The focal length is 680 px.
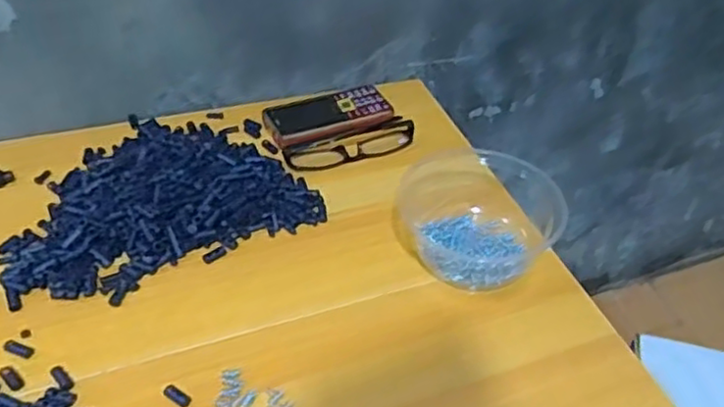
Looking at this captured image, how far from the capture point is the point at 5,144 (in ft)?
2.228

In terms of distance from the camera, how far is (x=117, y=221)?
0.568 meters

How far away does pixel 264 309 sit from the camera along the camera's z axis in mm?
542

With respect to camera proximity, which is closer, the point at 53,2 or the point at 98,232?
the point at 98,232

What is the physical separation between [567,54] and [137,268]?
593 millimetres

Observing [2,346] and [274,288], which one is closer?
[2,346]

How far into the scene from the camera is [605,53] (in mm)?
878

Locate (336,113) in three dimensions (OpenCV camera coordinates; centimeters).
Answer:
(-2.5, -9.3, 70.7)

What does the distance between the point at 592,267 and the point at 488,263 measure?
2.280ft

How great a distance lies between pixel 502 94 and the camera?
86.3cm

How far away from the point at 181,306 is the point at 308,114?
0.823ft

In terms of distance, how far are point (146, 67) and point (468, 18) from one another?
1.159 ft

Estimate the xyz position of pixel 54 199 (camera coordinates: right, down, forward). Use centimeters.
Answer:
(-25.8, -0.3, 61.6)

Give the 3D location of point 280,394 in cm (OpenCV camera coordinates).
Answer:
(-5.3, 12.8, 46.4)

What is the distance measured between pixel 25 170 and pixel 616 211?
866mm

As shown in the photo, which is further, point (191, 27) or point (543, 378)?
point (191, 27)

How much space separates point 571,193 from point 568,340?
1.793ft

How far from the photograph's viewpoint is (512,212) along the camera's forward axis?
1.975 feet

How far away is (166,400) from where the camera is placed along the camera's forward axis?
46.3cm

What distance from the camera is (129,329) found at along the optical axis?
515 mm

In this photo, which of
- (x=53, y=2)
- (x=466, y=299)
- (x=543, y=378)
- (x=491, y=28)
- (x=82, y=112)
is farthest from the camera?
(x=491, y=28)

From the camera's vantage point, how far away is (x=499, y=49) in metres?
0.825

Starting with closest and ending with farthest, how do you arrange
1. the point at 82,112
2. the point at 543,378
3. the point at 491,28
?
1. the point at 543,378
2. the point at 82,112
3. the point at 491,28
